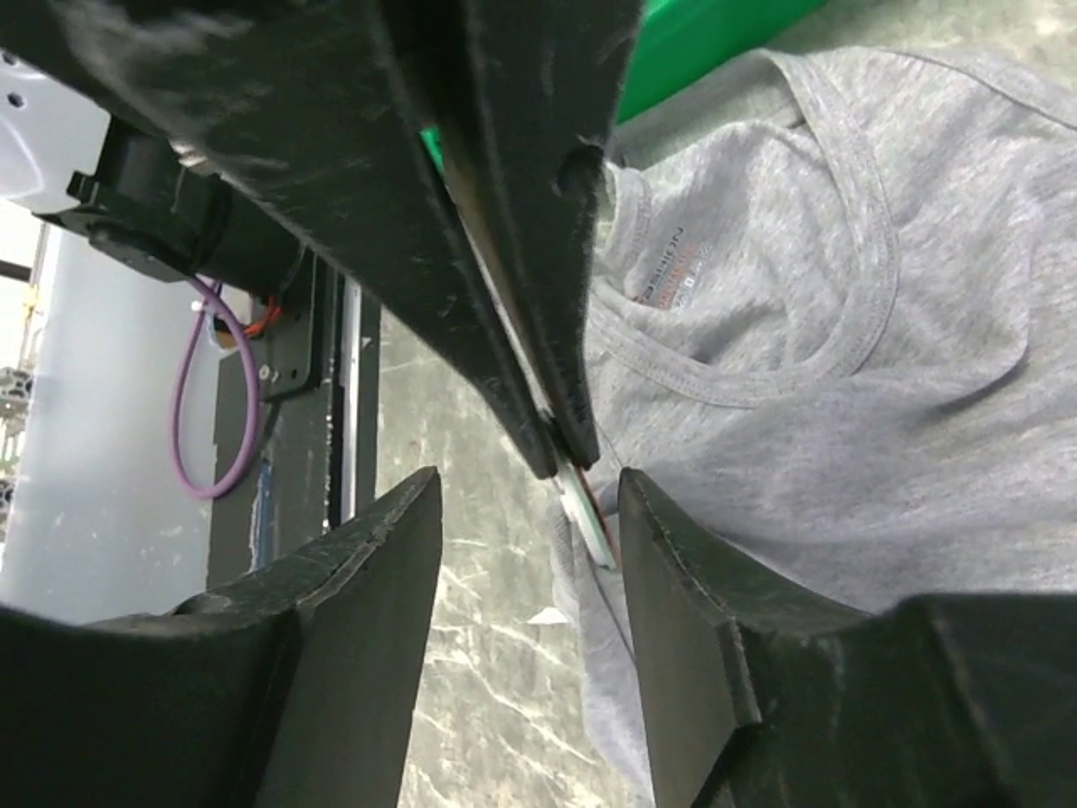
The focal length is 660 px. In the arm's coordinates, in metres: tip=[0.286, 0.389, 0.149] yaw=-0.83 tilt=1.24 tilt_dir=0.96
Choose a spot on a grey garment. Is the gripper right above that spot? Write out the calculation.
Grey garment: at (832, 335)
Spot straight below the gripper: (725, 534)
Offset right in the image ≈ 0.048 m
Offset up in the image ≈ 0.069 m
Image right, in the arm's axes = (cos(yaw), sin(yaw)) = (cos(-0.83), sin(-0.83)) = (0.675, -0.738)
Image up, in the arm's axes = (-sin(yaw), cos(yaw)) = (0.738, 0.675)
Move = offset right × image right + offset up × image up = 0.048 × (0.675, -0.738) + 0.069 × (0.738, 0.675) = (0.083, 0.011) m
New position = tip + move = (0.286, 0.389) + (0.083, 0.011) = (0.369, 0.400) m
Distance to move = √(0.083² + 0.011²) = 0.084 m
Lined up (within 0.02 m)? 0.084 ≥ 0.02, so no
